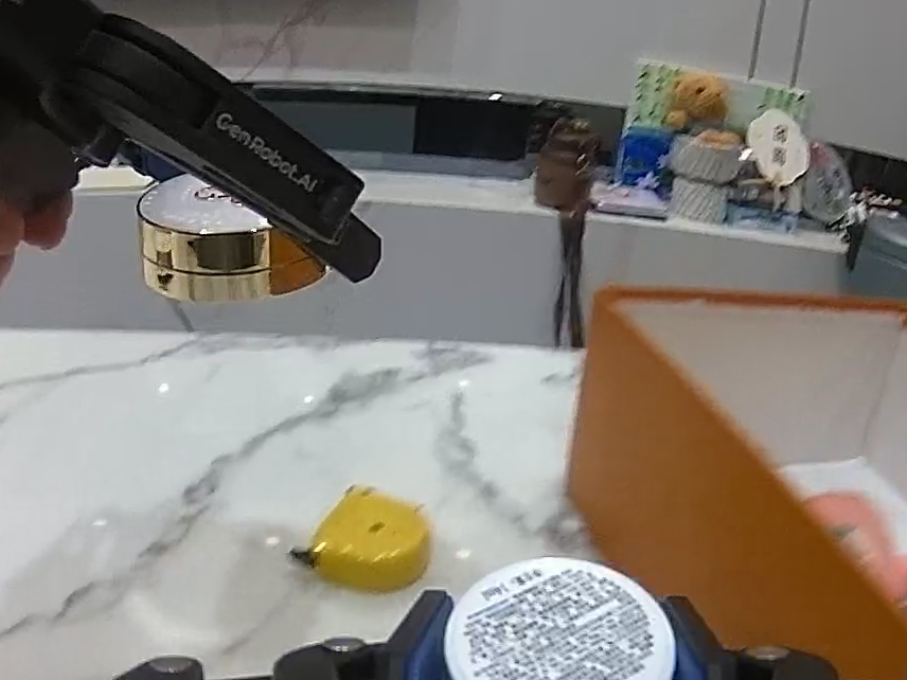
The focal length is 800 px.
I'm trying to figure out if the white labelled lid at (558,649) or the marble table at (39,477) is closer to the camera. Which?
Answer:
The white labelled lid is closest.
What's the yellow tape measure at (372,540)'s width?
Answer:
Maybe 54 millimeters.
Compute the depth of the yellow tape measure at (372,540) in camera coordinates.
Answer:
Somewhere near 352 millimeters.
